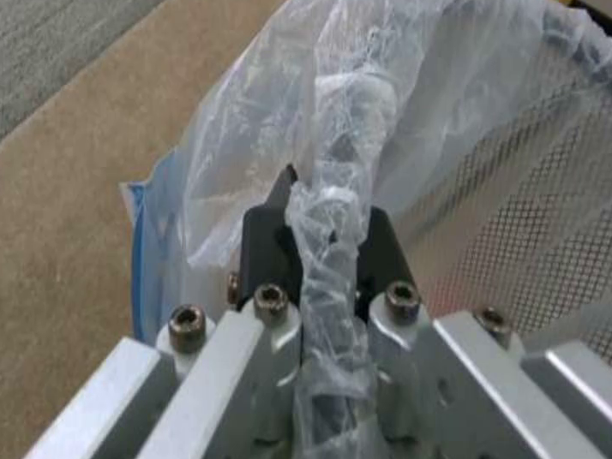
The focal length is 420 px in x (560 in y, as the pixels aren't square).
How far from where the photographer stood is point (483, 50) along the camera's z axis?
0.157 meters

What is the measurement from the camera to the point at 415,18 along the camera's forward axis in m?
0.127

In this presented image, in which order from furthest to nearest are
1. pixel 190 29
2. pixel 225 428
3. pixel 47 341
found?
pixel 190 29 > pixel 47 341 > pixel 225 428

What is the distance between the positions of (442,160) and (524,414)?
4.45 inches

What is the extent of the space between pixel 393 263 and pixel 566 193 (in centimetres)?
14.2

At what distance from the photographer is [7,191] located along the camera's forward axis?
416 mm

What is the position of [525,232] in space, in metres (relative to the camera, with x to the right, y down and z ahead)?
(0.112, 0.001, 0.222)

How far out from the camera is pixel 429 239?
219 millimetres

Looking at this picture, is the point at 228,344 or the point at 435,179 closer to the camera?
the point at 228,344

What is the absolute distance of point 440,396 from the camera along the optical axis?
0.282 ft

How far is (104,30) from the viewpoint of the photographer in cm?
58.3

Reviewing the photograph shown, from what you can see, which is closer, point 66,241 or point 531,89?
point 531,89

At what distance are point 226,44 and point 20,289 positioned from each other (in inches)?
16.14

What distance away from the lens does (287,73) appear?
137 millimetres

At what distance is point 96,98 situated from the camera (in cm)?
51.4

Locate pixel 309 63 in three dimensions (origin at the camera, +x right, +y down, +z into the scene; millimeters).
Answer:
(1, -38, 127)

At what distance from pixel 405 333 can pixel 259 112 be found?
0.246ft

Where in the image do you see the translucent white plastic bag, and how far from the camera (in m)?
(373,107), 0.116 m
